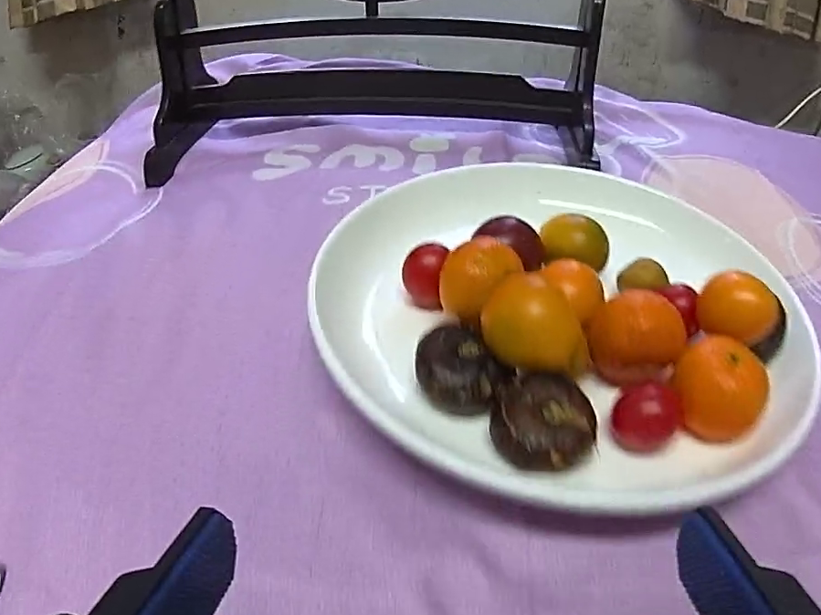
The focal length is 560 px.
- The yellow-orange pear-shaped fruit: how wide in mm? Tell me briefly.
- Around 41 mm, I'd say.
- Need the farther of the table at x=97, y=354 and the yellow-orange pear-shaped fruit from the camera. Tell me briefly.
- The table, by depth.
- Tell me how far it is between the yellow-orange pear-shaped fruit at x=531, y=324 and the white plate at x=371, y=344. Report lengths in mm. Tell me briefly.
- Roughly 84 mm.
- Range to the dark wooden stand in mm? Tell me briefly.
- Roughly 415 mm.
- The white plate — depth in mm? Tell me briefly.
- Roughly 261 mm.
